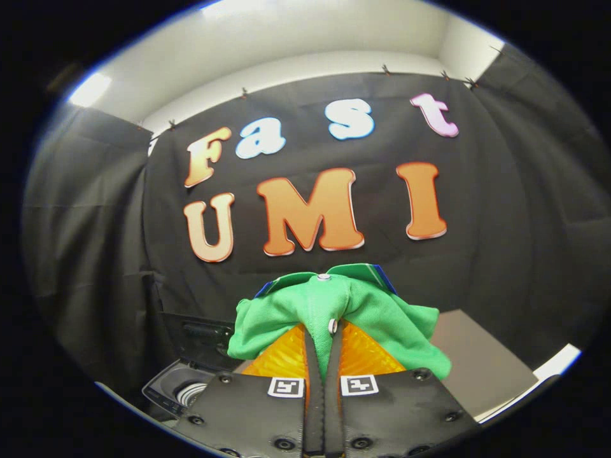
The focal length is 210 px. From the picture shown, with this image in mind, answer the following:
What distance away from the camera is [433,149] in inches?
23.97

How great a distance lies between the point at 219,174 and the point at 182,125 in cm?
69.0

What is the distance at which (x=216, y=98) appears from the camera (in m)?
0.972

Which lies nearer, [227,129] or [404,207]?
[404,207]

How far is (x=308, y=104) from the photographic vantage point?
2.514ft

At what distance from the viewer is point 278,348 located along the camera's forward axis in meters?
0.098

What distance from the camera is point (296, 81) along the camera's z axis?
80.3 centimetres

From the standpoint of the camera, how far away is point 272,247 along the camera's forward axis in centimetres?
74.1

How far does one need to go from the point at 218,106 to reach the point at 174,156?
0.433 meters

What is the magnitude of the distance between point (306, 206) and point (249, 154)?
387 millimetres

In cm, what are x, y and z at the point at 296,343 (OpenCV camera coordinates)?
(-0.7, 7.8, 10.4)

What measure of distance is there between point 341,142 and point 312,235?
0.416 meters

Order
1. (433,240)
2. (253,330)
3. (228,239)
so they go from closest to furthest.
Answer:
(253,330) → (433,240) → (228,239)

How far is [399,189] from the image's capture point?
0.638 meters

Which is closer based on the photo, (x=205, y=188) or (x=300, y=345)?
(x=300, y=345)

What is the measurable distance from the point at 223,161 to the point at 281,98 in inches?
17.94

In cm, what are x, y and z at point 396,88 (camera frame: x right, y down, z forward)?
(40.0, -76.0, 65.7)

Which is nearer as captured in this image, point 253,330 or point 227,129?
point 253,330

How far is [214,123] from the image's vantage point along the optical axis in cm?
91.4

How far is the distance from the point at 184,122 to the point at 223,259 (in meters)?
1.107

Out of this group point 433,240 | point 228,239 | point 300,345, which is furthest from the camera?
point 228,239

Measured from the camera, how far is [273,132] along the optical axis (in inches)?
31.38

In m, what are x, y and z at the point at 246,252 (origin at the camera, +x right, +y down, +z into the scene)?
(-0.230, 0.102, 0.772)
